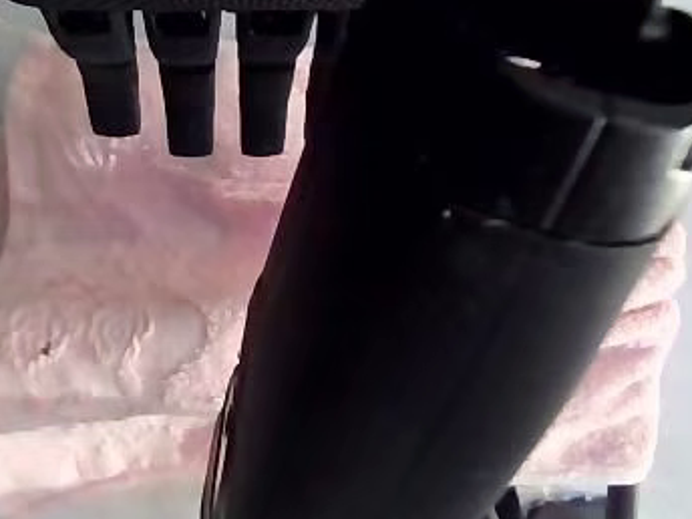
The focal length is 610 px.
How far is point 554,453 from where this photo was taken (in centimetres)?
33.2

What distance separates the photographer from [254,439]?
7.6 cm

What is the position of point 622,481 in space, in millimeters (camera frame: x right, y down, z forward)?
(139, 111, 341)

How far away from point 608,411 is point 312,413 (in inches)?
11.67

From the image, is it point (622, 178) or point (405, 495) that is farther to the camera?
point (405, 495)

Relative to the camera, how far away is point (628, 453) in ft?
1.10

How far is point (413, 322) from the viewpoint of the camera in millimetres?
58

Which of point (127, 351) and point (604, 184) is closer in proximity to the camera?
point (604, 184)

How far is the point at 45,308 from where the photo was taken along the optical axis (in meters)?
0.28

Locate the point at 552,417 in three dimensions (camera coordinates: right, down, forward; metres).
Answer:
(0.022, 0.016, 0.070)

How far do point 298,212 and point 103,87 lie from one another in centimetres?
10.0

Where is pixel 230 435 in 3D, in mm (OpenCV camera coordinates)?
(-15, 23, 82)

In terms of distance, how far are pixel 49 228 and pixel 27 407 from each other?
88 millimetres

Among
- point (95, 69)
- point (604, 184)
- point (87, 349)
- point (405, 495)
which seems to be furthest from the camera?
point (87, 349)

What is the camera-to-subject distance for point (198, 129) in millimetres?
174

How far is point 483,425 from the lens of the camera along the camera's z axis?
0.212 ft

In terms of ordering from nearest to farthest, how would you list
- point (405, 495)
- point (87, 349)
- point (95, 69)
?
point (405, 495)
point (95, 69)
point (87, 349)

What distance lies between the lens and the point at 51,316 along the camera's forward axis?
28.1 cm

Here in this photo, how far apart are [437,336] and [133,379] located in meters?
0.25

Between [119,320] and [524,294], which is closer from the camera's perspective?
[524,294]

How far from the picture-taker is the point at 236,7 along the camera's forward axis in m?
0.07

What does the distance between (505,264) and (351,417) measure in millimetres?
24
